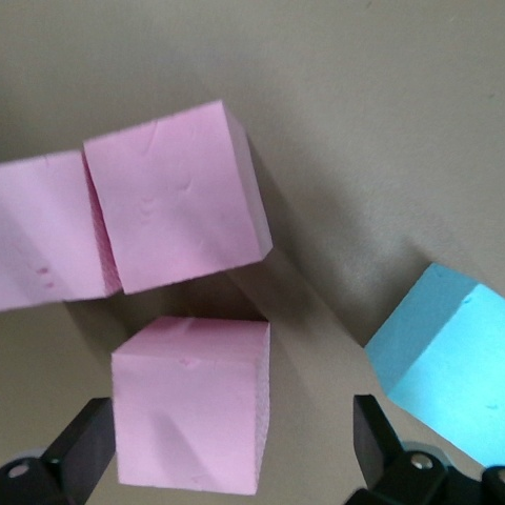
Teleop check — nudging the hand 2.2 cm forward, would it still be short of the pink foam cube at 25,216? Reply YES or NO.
NO
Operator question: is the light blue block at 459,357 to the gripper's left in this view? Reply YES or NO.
NO
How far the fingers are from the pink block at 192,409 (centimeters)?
1.7 cm
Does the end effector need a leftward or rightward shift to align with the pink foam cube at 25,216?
left
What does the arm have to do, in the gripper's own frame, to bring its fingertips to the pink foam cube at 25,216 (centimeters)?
left 8.6 cm, up 7.5 cm, forward 1.1 cm
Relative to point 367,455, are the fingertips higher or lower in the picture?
higher
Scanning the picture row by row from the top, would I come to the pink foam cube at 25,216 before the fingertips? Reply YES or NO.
YES
